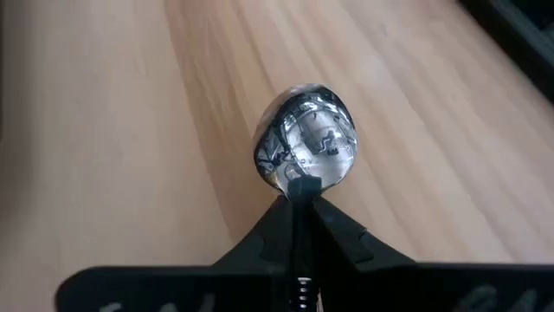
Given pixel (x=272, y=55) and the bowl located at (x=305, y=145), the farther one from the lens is pixel (x=272, y=55).
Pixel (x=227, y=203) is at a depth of 134 mm.
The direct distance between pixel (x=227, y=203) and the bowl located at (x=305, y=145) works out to 53 mm.
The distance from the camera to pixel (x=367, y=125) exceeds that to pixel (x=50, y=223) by 61 mm.
